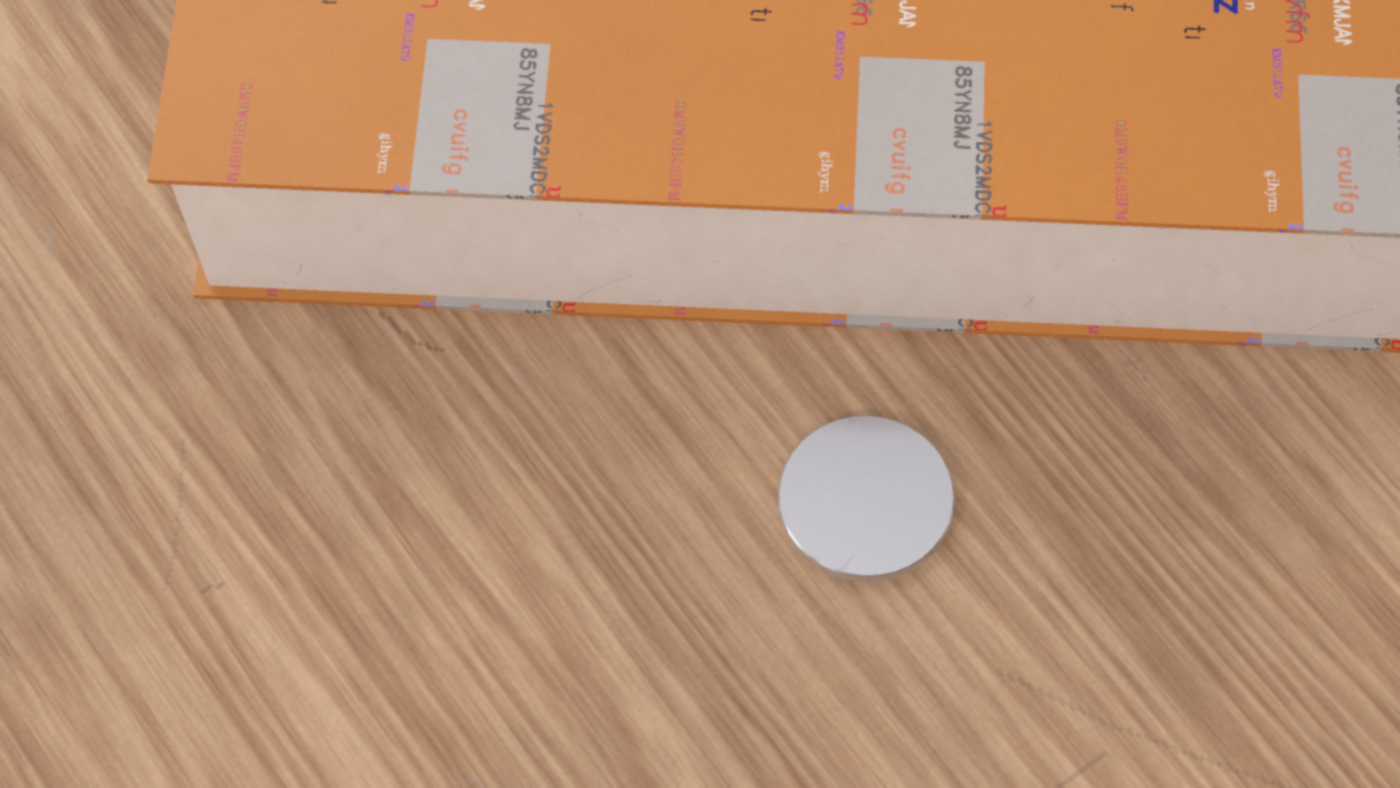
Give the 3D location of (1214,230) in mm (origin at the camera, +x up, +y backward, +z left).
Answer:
(20, -334, -62)

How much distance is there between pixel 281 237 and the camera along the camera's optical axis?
35.0 cm

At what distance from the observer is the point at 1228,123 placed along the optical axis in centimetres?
33.6

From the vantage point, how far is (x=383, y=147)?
33.7 cm

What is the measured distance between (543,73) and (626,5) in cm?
1.4

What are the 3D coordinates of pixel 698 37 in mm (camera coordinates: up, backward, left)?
(44, -343, 0)

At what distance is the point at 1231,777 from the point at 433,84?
0.420 ft

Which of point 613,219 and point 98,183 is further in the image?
point 98,183

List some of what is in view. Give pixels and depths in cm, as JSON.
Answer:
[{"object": "coin", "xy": [866, 498], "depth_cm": 34.8}]

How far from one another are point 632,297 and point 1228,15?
0.08 metres

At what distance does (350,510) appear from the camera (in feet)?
1.15

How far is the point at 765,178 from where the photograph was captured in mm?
334

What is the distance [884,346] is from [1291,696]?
0.07 m

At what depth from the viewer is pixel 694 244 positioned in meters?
0.35

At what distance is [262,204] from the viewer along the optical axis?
1.125 feet

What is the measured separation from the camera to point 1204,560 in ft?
1.14

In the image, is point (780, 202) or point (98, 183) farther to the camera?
point (98, 183)
